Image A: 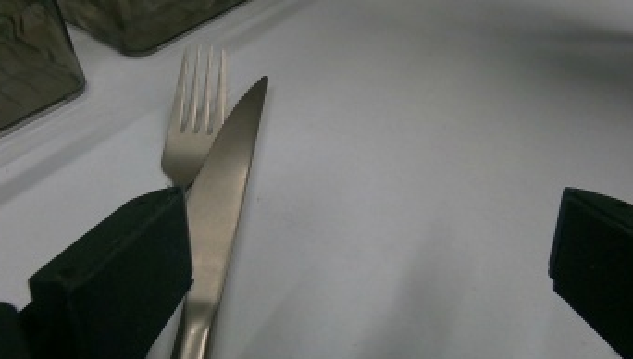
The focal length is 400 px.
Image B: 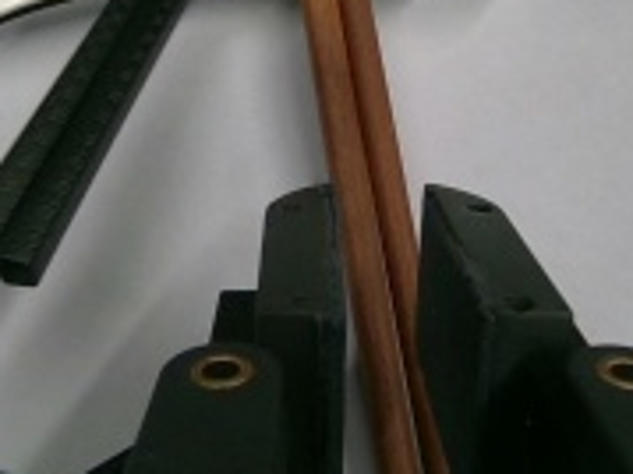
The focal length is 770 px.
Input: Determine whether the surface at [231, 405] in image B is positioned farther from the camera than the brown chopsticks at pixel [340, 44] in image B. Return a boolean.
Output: False
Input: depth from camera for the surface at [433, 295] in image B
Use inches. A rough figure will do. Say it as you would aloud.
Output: Three inches.
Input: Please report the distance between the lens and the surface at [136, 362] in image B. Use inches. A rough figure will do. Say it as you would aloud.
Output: Five inches.
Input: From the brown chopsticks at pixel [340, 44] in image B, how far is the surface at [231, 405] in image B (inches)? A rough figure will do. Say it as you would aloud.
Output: Four inches.
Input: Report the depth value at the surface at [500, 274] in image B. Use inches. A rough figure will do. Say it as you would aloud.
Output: Three inches.
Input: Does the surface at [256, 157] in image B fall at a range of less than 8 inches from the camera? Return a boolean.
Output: True
